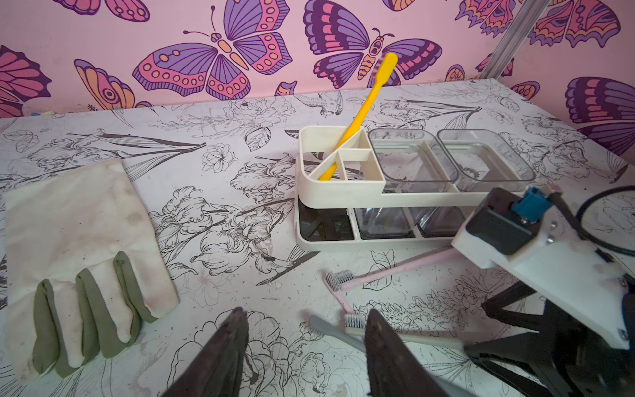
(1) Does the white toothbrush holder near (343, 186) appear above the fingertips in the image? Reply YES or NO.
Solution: YES.
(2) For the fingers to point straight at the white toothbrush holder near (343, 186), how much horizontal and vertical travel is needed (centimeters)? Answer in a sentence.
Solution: In the plane at right angles to the fingers, the tool must move to align with the white toothbrush holder near (343, 186) by 3.0 centimeters right and 0.8 centimeters up.
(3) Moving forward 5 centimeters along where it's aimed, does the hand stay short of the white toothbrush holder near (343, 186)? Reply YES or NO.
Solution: YES.
